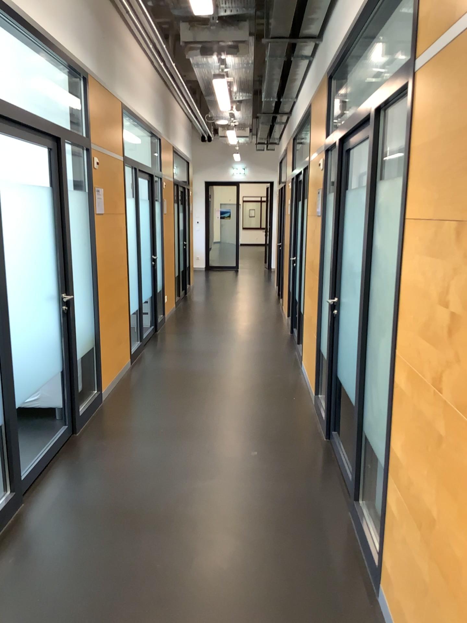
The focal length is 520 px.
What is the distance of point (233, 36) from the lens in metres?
4.44

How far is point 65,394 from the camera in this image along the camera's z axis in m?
3.59

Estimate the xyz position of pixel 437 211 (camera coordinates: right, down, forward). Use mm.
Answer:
(615, -278, 1545)

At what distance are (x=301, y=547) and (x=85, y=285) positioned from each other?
8.60ft

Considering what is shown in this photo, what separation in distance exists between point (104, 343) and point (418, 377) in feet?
10.6

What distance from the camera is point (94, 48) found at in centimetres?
406

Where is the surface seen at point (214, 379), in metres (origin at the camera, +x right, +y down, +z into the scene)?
(-0.18, 0.72, 4.95)

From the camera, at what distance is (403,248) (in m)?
1.73

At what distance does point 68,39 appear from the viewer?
3.54 metres

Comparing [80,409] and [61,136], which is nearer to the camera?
[61,136]

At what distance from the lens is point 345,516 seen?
270 centimetres

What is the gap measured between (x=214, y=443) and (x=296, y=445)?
57 cm

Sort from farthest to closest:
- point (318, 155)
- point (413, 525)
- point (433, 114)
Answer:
point (318, 155) > point (413, 525) > point (433, 114)

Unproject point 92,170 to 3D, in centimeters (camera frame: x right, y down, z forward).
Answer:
(-109, -105, 403)

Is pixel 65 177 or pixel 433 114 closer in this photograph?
pixel 433 114

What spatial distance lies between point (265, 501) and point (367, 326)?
1.20 metres

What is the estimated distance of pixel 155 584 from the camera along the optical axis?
223 centimetres

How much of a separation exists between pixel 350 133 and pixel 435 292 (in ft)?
4.74

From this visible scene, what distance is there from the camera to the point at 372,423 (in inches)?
89.1

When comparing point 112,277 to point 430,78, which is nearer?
point 430,78

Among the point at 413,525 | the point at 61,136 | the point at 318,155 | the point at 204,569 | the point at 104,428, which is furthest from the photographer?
the point at 318,155

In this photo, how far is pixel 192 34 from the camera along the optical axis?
14.8 feet

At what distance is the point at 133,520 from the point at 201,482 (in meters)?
0.52
